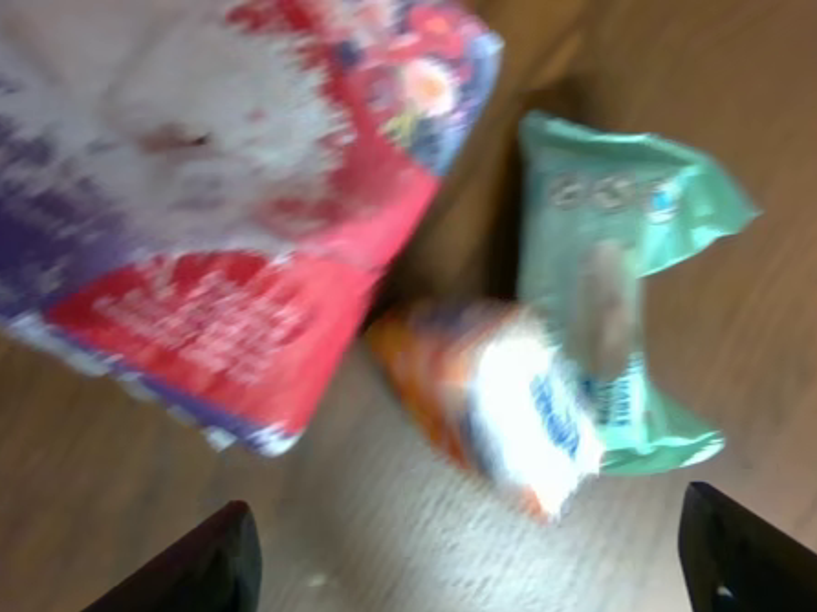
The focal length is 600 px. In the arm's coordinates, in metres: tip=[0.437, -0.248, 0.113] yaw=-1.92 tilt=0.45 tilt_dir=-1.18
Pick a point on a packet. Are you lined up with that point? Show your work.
Packet: at (632, 200)
Spot straight below the gripper: (341, 386)
Offset right in the image ~ 0.078 m
Offset up in the image ~ 0.061 m
Image right, in the arm's axes = (cos(yaw), sin(yaw)) = (cos(-1.92), sin(-1.92)) = (-0.342, -0.940)
Image up, in the arm's axes = (-sin(yaw), cos(yaw)) = (0.940, -0.342)
Move = offset right * image right + offset up * image up = 0.078 * (-0.342, -0.940) + 0.061 * (0.940, -0.342) = (0.031, -0.094) m
New position = tip + move = (0.437, -0.248) + (0.031, -0.094) = (0.468, -0.342) m
Distance to move = sqrt(0.031**2 + (-0.094)**2) = 0.099 m
Lined up (within 0.02 m)? 0.099 >= 0.02, so no
